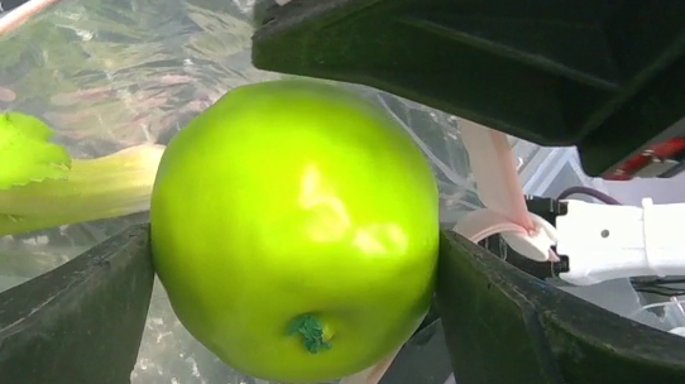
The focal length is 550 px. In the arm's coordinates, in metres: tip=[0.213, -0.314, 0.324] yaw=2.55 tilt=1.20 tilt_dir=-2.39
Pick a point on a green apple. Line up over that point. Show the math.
Green apple: at (293, 198)
Going straight down, the gripper lands at: (292, 240)
Offset right in the image ≈ -0.017 m
Offset up in the image ≈ 0.004 m
Image right, in the arm's axes = (cos(yaw), sin(yaw)) = (cos(2.55), sin(2.55)) = (-0.830, 0.558)
Image up, in the arm's axes = (-sin(yaw), cos(yaw)) = (-0.558, -0.830)
Move = offset right × image right + offset up × image up = -0.017 × (-0.830, 0.558) + 0.004 × (-0.558, -0.830) = (0.012, -0.013) m
New position = tip + move = (0.213, -0.314) + (0.012, -0.013) = (0.225, -0.327) m
Length of the move = √(0.012² + (-0.013)²) = 0.018 m
Lined up to begin with (within 0.02 m)? 0.018 < 0.02, so yes
